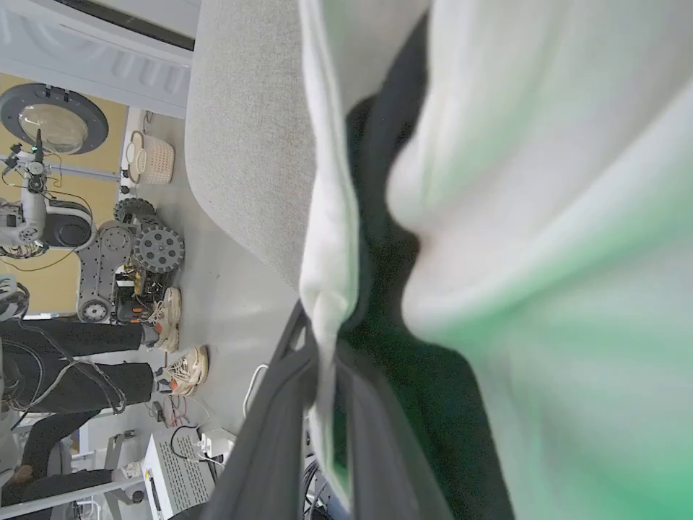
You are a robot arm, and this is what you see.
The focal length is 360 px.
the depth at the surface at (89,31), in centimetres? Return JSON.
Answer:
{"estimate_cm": 89.3}
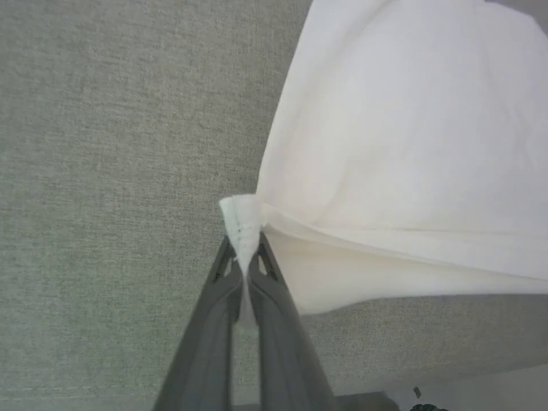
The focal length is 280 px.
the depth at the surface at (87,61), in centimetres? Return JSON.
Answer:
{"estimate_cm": 12.4}
